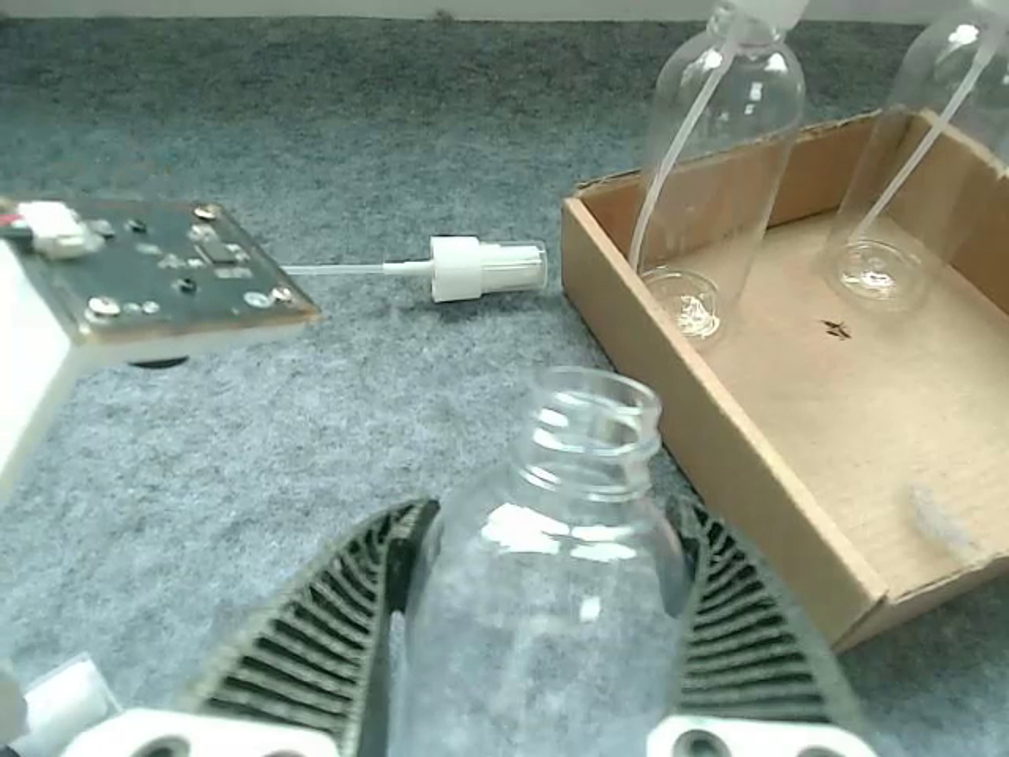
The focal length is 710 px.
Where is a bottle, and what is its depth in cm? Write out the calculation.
Location: (730, 90)
Edge pixels: (647, 156), (779, 177)
Size in the image = sqrt((779 - 647)^2 + (177 - 156)^2) = 134 px
True size ≈ 3.8 cm
Depth = focal length * true size / size in the image = 710 * 3.8 / 134 = 20.1 cm
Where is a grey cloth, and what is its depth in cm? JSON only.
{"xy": [183, 488], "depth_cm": 21.3}
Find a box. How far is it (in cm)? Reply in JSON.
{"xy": [811, 434], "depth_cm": 22.9}
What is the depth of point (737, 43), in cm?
18.1
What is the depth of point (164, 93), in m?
0.35
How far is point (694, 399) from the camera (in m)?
0.20
